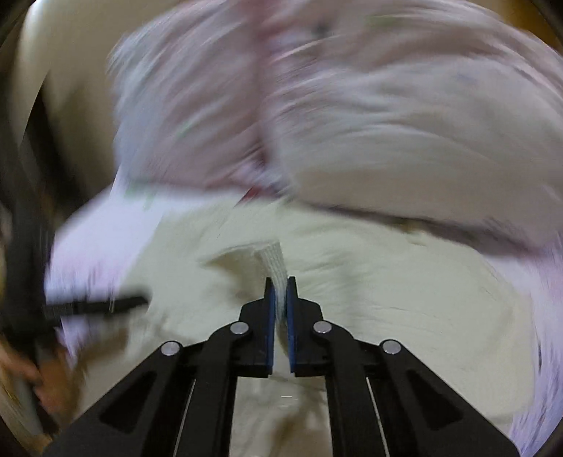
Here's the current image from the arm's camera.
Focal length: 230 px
- How far apart are the spot at pixel (x=201, y=285) and the spot at pixel (x=156, y=175) in real space, point to point? Use cm.
- 26.8 cm
- Please report the distance between the lens and the spot at pixel (x=102, y=325). Use cm.
- 17.6 cm
- Is it more than 41 cm from the camera to the spot at pixel (x=336, y=235)?
- nope
- The spot at pixel (x=203, y=304) or the spot at pixel (x=363, y=179), which one's closer?
- the spot at pixel (x=203, y=304)
- Measure the spot at pixel (x=102, y=325) to the spot at pixel (x=203, y=304), straight line. Use cm.
- 13.7 cm
- I want to know how far the spot at pixel (x=201, y=285) is from the camera. Use cm.
- 21.8 cm
- How far do you reckon the spot at pixel (x=253, y=396) is from the spot at pixel (x=363, y=179)? Use cm.
- 23.4 cm
- Which is closer to where the photo was taken from, the spot at pixel (x=156, y=175) or the spot at pixel (x=253, y=396)?
- the spot at pixel (x=253, y=396)
